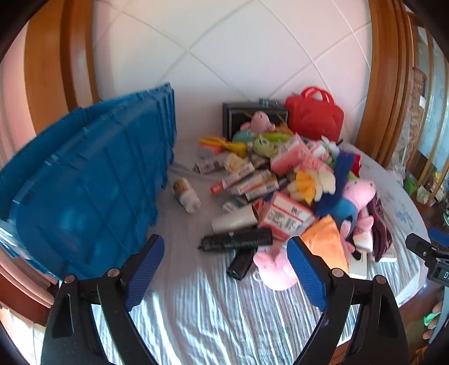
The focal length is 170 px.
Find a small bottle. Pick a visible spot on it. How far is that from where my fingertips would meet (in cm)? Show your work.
Where the fingertips would meet: pixel (223, 232), depth ~ 13.1 cm
Small bottle: pixel (187, 194), depth ~ 46.1 cm
Ahead = object depth - fingertip depth = 46.1 - 13.1 = 33.0 cm
Right of the fingertips ~ -9.8 cm
Down from the fingertips ~ -1.3 cm
Total distance = sqrt(ahead**2 + right**2 + down**2) = sqrt(33.0**2 + (-9.8)**2 + (-1.3)**2) = 34.4 cm
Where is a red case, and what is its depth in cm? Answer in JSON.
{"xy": [316, 115], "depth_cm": 65.6}
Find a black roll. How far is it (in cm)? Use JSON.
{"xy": [238, 241], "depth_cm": 35.0}
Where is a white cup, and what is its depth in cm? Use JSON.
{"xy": [235, 220], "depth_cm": 38.1}
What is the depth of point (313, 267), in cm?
7.3
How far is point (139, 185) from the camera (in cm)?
27.8
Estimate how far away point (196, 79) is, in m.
0.636
